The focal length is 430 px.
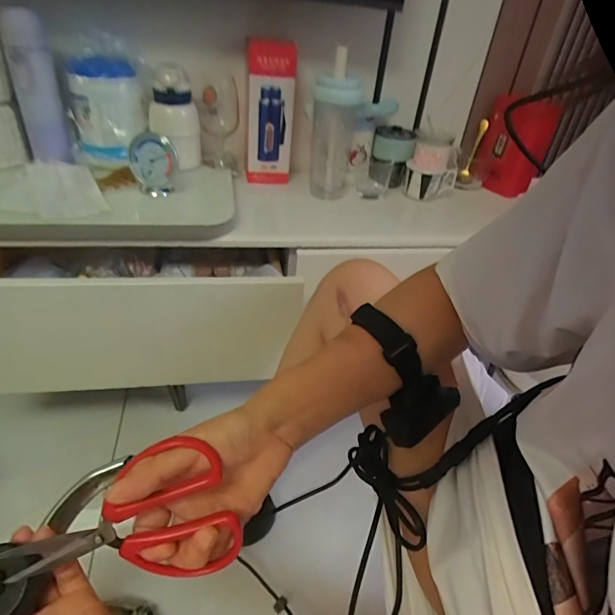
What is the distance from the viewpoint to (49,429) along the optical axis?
2.701 ft

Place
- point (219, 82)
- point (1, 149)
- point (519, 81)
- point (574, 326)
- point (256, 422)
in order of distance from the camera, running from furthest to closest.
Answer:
point (519, 81), point (219, 82), point (1, 149), point (256, 422), point (574, 326)

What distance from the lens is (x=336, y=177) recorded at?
858mm

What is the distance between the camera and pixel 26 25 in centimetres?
63.2

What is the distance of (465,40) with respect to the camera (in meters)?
0.895

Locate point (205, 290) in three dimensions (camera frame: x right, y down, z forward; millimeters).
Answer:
(-148, -24, 623)

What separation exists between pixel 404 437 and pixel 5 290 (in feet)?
1.746

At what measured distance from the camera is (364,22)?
0.906 meters

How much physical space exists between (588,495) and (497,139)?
0.888 metres

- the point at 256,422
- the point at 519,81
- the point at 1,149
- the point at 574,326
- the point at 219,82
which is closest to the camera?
the point at 574,326

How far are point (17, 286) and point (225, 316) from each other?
0.275 metres

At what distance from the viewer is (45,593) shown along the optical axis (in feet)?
0.946

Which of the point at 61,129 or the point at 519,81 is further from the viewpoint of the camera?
the point at 519,81

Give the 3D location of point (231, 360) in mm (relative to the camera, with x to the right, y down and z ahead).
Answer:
(-129, 89, 729)

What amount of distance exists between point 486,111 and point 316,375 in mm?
898

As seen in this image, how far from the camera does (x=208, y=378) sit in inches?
29.04

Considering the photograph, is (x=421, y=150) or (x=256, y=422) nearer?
(x=256, y=422)

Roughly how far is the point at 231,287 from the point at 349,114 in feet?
1.305

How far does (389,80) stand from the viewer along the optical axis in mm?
897

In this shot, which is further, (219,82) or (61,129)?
(219,82)

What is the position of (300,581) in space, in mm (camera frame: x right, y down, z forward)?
(-12, 422, 666)

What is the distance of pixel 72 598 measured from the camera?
0.285 m

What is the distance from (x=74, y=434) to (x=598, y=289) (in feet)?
2.920
